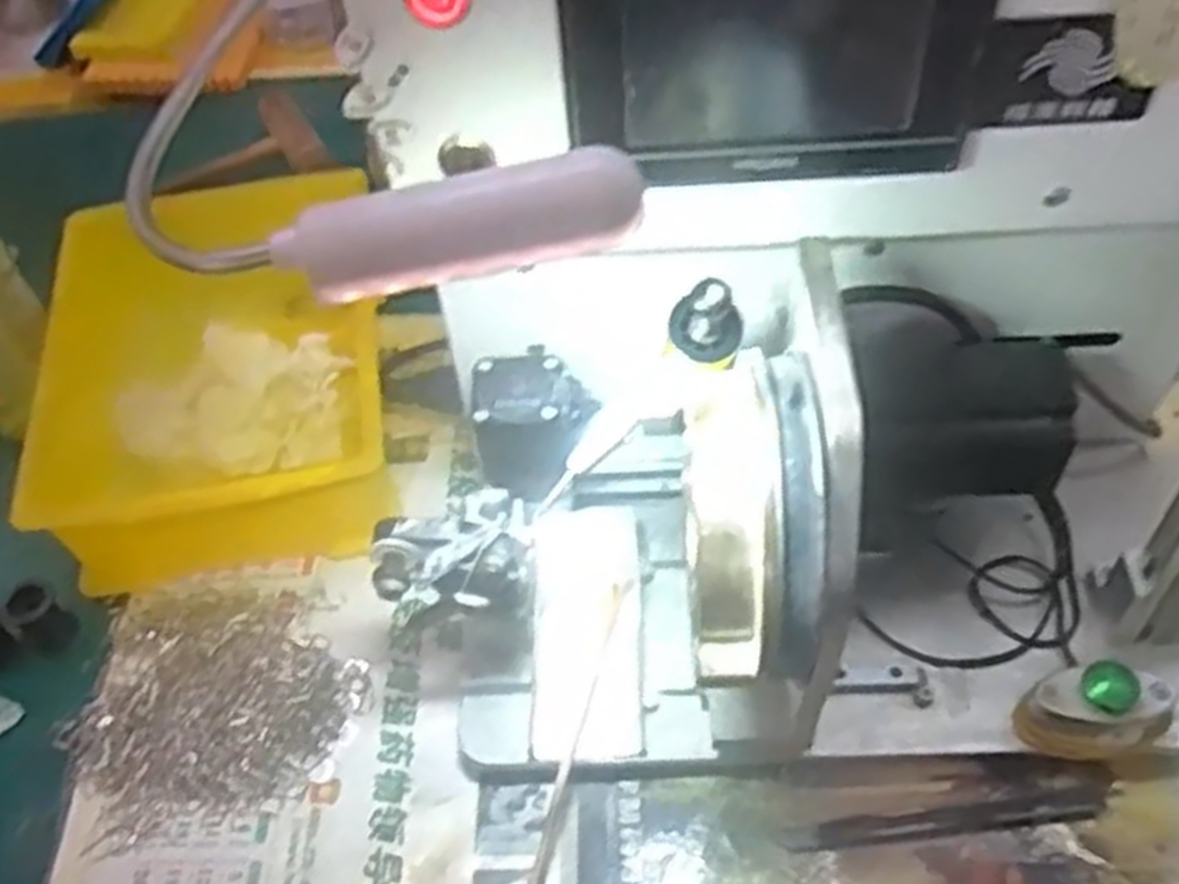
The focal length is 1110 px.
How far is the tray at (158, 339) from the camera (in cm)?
62.9
